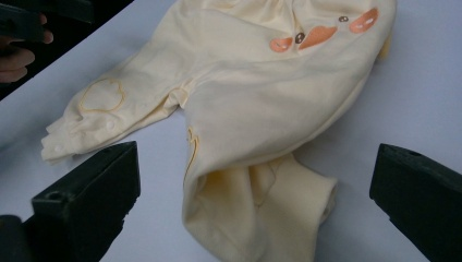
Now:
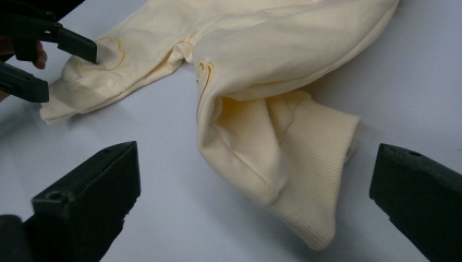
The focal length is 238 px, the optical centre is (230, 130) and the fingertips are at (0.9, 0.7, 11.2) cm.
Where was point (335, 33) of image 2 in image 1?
[310, 106]
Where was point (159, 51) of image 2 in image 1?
[156, 96]
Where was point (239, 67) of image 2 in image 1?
[220, 146]
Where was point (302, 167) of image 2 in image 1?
[281, 228]
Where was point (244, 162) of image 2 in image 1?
[224, 233]
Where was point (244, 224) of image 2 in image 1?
out of view
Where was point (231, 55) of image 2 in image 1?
[215, 129]
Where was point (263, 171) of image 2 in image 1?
[241, 243]
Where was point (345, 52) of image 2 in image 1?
[319, 125]
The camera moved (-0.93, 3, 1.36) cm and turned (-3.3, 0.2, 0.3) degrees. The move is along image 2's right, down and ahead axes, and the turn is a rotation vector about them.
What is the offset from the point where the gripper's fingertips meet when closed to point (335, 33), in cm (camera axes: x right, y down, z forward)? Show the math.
In image 1: (310, 106)
Lens distortion: small
With the camera's turn undone = (310, 106) rotated by (3.3, -0.2, -0.3) degrees = (310, 92)
Parallax in y = 92 − 33 = 59 px
Pixels from centre = 92 − 130 = -38 px
Depth = (focal length × move down − pixels from centre × move ahead) ÷ parallax = (238 × 3 − (-38) × 1.36) ÷ 59 = (714 − (-51.68)) ÷ 59 = 765.68 ÷ 59 = 13.0 cm
Right of the camera = (x − centre x) × depth ÷ focal length = (335 − 230) × 13.0 ÷ 238 = 5.7 cm
Down from the camera = (y − centre y) × depth ÷ focal length = (33 − 130) × 13.0 ÷ 238 = -5.3 cm
Offset = (right, down, depth) − fingertips = (5.7, -5.3, 13.0) − (0.9, 0.7, 11.2) = (4.8, -6.0, 1.8) cm
If I closed now, would that point be between the fingertips? no
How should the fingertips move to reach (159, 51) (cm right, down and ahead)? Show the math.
In image 1: (156, 96)
Lens distortion: small
With the camera's turn undone = (156, 96) rotated by (3.3, -0.2, -0.3) degrees = (154, 82)
Parallax in y = 82 − 51 = 31 px
Pixels from centre = 82 − 130 = -48 px
Depth = (focal length × move down − pixels from centre × move ahead) ÷ parallax = (238 × 3 − (-48) × 1.36) ÷ 31 = (714 − (-65.28)) ÷ 31 = 779.28 ÷ 31 = 25.1 cm
Right of the camera = (x − centre x) × depth ÷ focal length = (159 − 230) × 25.1 ÷ 238 = -7.5 cm
Down from the camera = (y − centre y) × depth ÷ focal length = (51 − 130) × 25.1 ÷ 238 = -8.3 cm
Offset = (right, down, depth) − fingertips = (-7.5, -8.3, 25.1) − (0.9, 0.7, 11.2) = (-8.4, -9.0, 13.9) cm
If I closed now, would that point be between the fingertips? no
